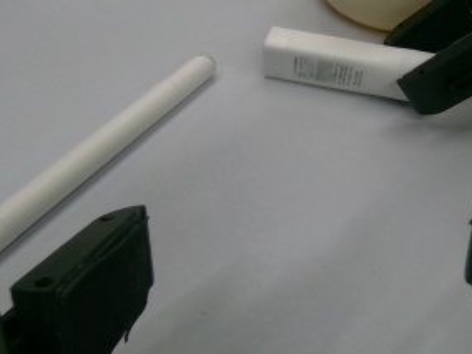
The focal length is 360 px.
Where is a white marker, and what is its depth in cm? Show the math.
Position in the image: (75, 167)
Opposite edges: (57, 161), (77, 187)
Size in pixels = sqrt((77 - 57)^2 + (187 - 161)^2) = 33 px
Physical size ≈ 1.3 cm
Depth = focal length * physical size / size in pixels = 360 * 1.3 / 33 = 14.2 cm
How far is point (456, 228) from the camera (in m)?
0.147
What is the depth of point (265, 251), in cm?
13.8
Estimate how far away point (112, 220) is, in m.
0.083
